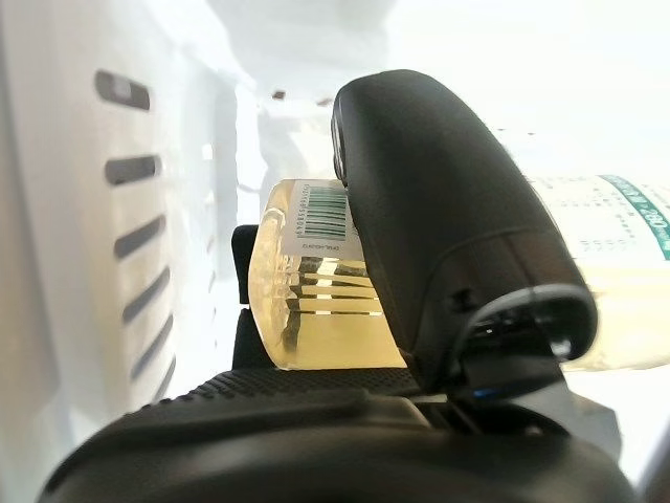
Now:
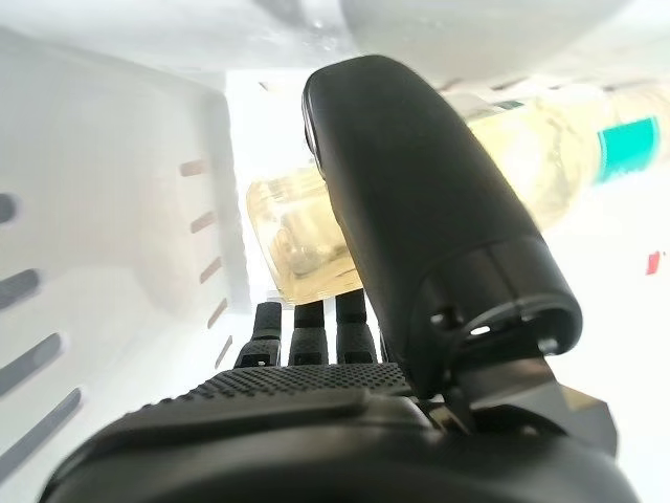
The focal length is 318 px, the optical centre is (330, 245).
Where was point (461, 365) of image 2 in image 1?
on the gripper
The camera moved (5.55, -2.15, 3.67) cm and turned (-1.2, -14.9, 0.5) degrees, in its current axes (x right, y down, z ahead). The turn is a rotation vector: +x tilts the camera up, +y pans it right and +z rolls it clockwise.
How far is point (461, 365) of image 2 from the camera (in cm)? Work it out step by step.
Match in image 1: it moves with the camera, so can't triangulate
Depth by eye ≈ 5.0 cm
